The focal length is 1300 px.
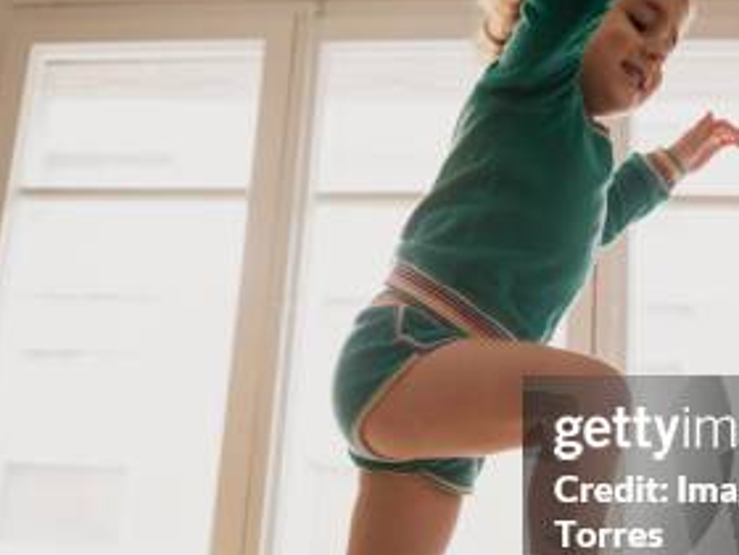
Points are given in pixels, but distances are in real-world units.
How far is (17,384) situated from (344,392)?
1.36m

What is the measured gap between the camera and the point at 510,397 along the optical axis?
4.15ft

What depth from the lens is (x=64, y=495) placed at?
2.48m

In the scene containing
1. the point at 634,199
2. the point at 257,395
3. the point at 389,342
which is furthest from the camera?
the point at 257,395

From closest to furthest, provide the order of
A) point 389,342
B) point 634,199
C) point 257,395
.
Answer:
point 389,342 < point 634,199 < point 257,395

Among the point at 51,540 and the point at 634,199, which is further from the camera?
the point at 51,540

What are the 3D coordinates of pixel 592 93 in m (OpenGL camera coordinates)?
(0.25, 0.21, -1.48)

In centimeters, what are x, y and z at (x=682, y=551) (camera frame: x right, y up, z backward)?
(53, -46, -220)

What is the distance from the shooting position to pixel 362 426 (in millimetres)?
1357

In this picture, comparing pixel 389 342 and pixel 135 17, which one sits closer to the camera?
pixel 389 342

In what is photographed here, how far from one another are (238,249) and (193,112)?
36cm

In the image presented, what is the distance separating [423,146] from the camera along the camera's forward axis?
260 centimetres

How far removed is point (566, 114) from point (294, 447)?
115 cm

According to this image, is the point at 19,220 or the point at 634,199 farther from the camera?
the point at 19,220

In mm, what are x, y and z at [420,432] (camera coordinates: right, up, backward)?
(52, -156, -1310)

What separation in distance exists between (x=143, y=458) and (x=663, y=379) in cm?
98

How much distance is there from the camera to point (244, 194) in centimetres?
259

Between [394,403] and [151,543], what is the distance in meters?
1.22

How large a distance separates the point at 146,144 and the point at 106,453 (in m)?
0.66

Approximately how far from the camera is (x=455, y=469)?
55.7 inches

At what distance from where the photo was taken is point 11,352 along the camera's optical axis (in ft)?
8.48

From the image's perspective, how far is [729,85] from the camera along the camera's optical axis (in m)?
2.57

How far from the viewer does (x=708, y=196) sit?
2.44 metres
